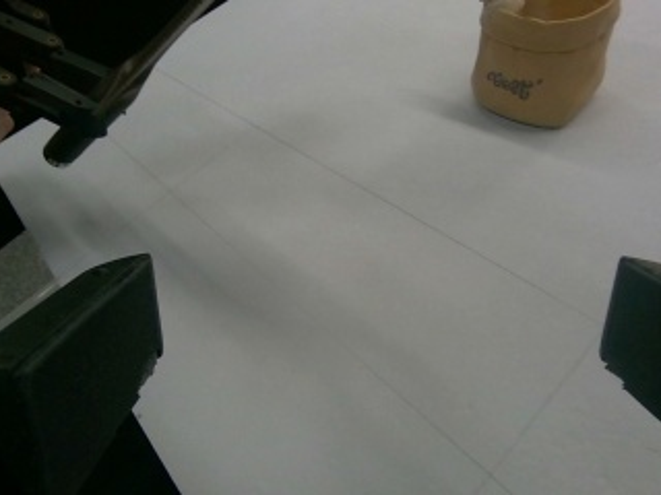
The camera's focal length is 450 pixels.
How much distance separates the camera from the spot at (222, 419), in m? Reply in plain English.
Relative to the camera, the spot at (222, 419) sits at a depth of 0.241 metres.

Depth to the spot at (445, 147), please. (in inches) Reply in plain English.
Seen from the camera, the spot at (445, 147) lies at a depth of 12.6 inches.

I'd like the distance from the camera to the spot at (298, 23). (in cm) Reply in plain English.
The spot at (298, 23) sits 48.7 centimetres from the camera.

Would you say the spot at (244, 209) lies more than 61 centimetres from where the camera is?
No

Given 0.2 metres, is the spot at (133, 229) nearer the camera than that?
No

